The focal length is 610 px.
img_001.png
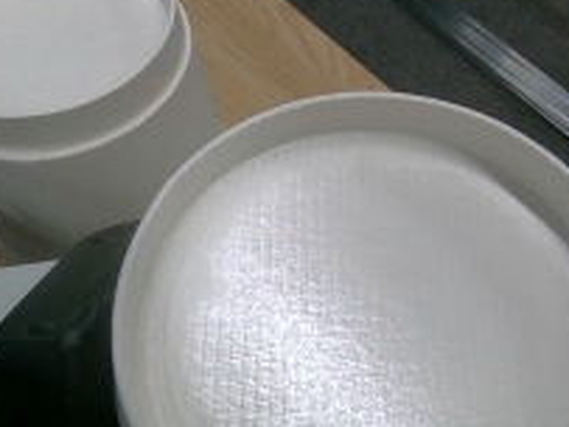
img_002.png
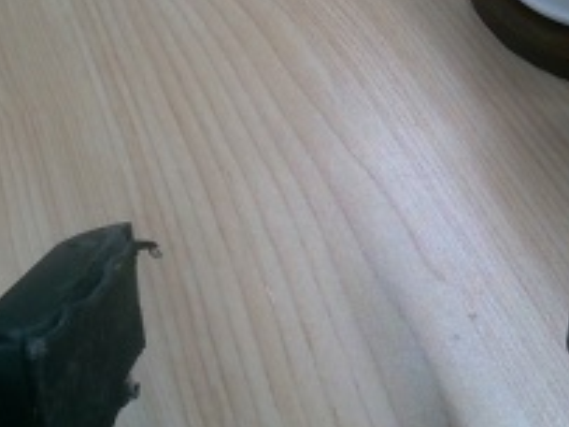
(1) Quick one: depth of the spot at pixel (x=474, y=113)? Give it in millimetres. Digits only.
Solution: 199
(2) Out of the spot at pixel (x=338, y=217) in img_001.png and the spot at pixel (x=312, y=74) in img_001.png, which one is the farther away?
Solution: spot at pixel (x=312, y=74) in img_001.png
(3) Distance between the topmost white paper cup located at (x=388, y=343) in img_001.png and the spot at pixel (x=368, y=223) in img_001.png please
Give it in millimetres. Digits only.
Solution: 16
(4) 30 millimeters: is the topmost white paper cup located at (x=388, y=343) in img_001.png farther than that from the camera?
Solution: yes
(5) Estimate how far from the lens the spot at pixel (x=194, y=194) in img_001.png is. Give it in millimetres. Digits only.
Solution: 82
